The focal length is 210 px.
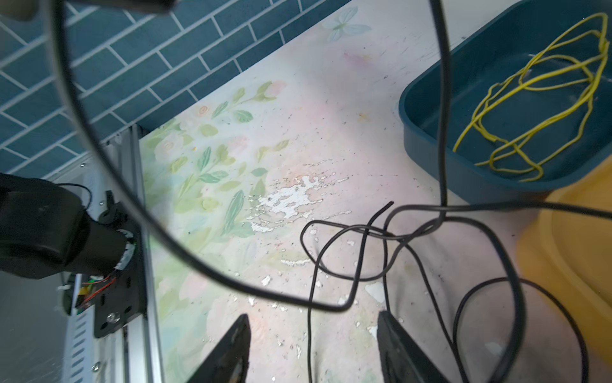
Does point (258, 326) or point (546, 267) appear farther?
point (258, 326)

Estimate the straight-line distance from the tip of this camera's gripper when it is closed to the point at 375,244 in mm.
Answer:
166

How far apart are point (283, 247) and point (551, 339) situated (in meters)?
0.255

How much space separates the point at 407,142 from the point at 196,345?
327mm

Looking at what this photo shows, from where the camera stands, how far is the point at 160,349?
25.6 cm

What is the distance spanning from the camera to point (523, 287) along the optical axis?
7.63 inches

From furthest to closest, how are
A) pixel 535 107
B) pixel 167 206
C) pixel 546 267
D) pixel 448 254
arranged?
pixel 167 206
pixel 535 107
pixel 448 254
pixel 546 267

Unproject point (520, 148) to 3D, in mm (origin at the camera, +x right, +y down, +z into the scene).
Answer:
(234, -55, 241)

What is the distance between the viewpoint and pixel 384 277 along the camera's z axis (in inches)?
8.89

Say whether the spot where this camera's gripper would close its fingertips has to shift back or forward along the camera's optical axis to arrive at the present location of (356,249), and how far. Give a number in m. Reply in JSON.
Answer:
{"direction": "forward", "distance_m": 0.152}

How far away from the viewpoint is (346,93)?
358 mm

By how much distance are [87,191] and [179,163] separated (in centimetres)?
20.8

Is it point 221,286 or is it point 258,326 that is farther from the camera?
point 221,286

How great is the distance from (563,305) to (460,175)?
0.124 metres

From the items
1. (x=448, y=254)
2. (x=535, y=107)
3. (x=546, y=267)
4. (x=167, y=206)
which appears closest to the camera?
(x=546, y=267)

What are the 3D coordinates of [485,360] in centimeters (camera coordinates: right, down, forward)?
(14.6, 12.5, 18.0)

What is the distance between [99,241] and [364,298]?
34.1 centimetres

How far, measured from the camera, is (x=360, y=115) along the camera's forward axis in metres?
0.331

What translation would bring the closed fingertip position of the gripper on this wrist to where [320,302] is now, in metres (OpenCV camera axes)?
(0.011, 0.052, 0.136)

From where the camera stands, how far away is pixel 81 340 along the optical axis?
285mm

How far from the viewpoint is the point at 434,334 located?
0.643ft

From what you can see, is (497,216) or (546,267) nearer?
(546,267)

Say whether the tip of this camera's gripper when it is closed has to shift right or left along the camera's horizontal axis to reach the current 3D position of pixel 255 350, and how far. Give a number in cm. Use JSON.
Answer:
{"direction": "left", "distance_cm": 5.8}

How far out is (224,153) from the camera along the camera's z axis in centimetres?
37.3

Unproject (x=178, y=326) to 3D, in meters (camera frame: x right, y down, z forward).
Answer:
(-0.163, 0.143, 0.263)

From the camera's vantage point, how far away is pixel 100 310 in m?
0.289

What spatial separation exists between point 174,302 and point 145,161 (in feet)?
0.933
